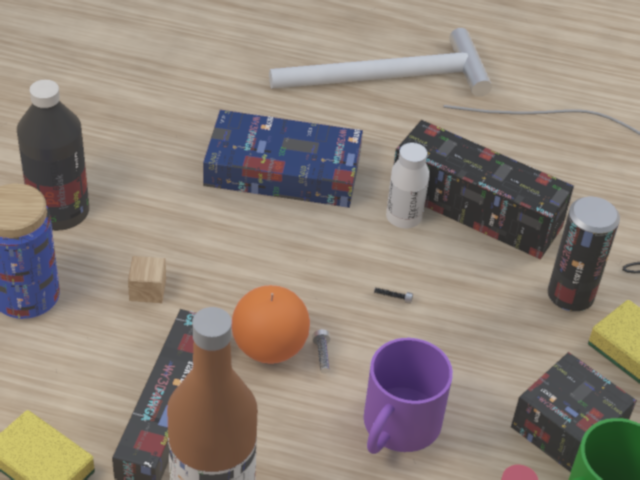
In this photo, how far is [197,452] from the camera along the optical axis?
108.2cm

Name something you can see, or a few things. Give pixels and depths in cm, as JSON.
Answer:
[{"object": "box", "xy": [149, 411], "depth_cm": 127.6}, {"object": "cube", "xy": [147, 279], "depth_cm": 139.6}]

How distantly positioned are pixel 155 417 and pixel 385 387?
0.240 m

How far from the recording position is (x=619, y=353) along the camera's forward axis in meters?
1.381

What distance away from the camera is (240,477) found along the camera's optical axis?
3.685 ft

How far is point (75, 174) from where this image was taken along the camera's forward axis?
1440 millimetres

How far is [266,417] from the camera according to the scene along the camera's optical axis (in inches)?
52.16

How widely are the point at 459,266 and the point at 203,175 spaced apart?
0.316 metres

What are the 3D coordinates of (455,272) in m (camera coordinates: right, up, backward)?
(0.152, -0.037, -1.477)

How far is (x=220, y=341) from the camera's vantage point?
3.326 ft

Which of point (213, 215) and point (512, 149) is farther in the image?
point (512, 149)

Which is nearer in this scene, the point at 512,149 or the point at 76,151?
the point at 76,151

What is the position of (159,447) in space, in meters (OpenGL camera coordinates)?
(-0.153, -0.197, -1.248)

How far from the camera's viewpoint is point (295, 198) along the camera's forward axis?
5.048ft

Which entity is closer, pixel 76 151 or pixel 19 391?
pixel 19 391

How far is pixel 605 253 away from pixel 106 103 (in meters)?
0.651

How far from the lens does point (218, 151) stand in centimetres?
153.3

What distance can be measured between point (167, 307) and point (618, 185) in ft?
1.875
